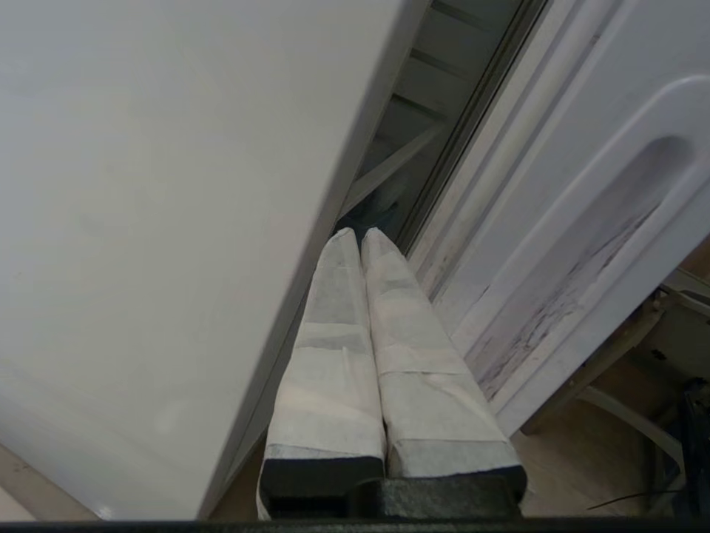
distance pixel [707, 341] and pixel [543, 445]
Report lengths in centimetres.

63.6 centimetres

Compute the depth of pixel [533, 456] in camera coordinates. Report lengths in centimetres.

176.9 centimetres

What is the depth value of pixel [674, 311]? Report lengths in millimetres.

1660 millimetres

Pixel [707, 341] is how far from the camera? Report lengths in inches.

64.5 inches

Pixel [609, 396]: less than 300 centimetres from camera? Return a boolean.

true

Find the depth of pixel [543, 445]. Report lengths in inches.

72.1 inches

